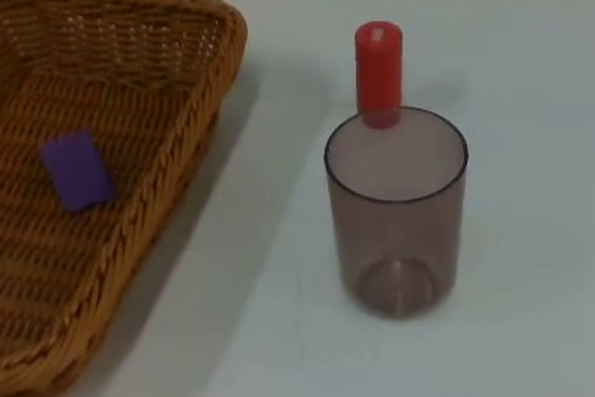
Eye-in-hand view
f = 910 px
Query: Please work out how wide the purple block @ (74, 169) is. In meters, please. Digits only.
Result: 0.033
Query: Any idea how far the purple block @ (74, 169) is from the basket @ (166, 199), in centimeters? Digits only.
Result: 7.5
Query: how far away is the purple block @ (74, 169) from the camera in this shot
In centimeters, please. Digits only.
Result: 52.3
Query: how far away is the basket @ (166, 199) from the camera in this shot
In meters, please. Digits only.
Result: 0.484
